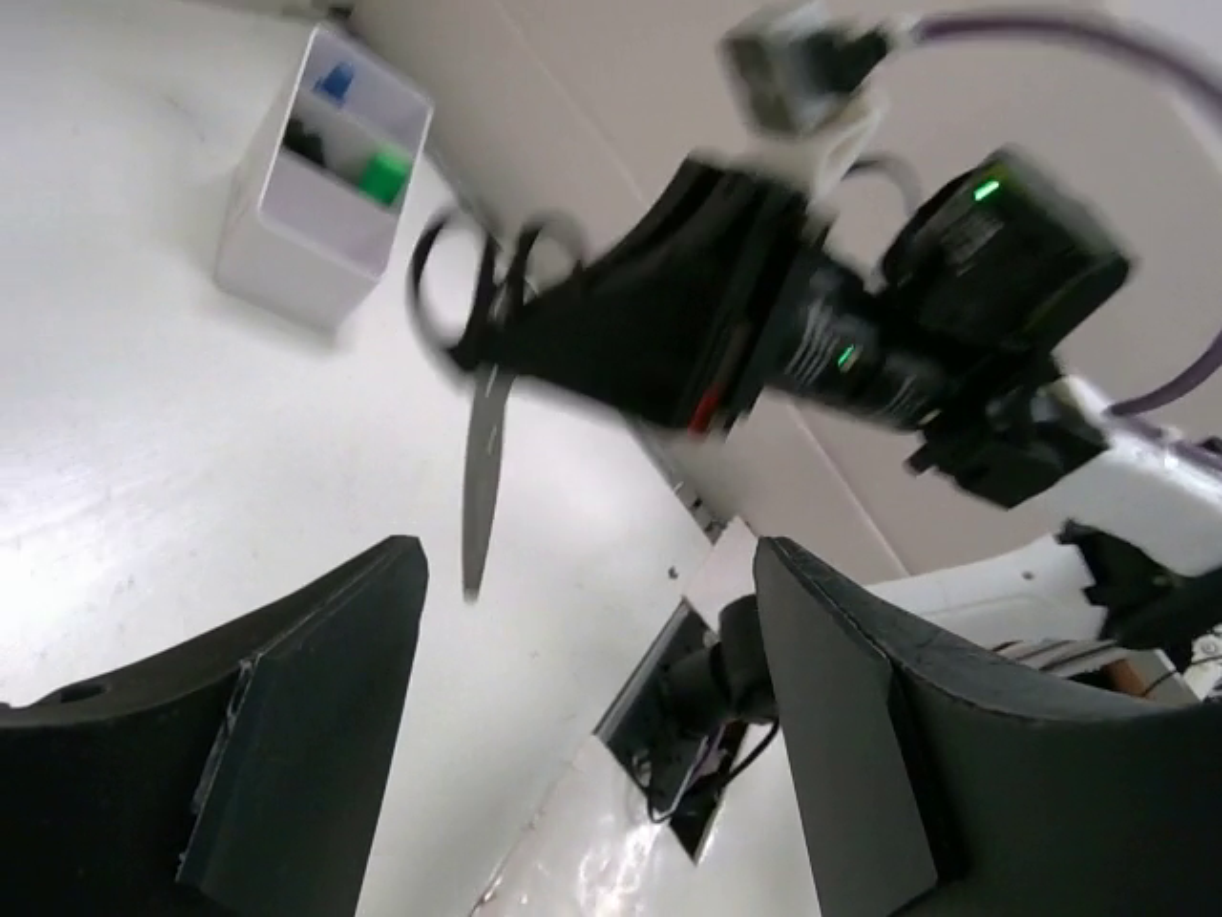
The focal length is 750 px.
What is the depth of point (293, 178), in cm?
50.1
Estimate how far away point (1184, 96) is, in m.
0.576
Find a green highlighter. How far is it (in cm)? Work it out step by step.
Pixel: (388, 170)
Endpoints: (371, 198), (399, 153)
Apparent span = √((399 − 371)² + (198 − 153)²) = 53 px
Actual span ≈ 3.9 cm
Depth = focal length × actual span / apparent span = 750 × 3.9 / 53 = 55.2 cm
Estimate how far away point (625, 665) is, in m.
0.621
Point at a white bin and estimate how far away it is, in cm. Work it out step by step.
Pixel: (302, 253)
Endpoints: (274, 308), (377, 60)
Apparent span = √((377 − 274)² + (308 − 60)²) = 269 px
Actual span ≈ 19.7 cm
Depth = focal length × actual span / apparent span = 750 × 19.7 / 269 = 54.9 cm
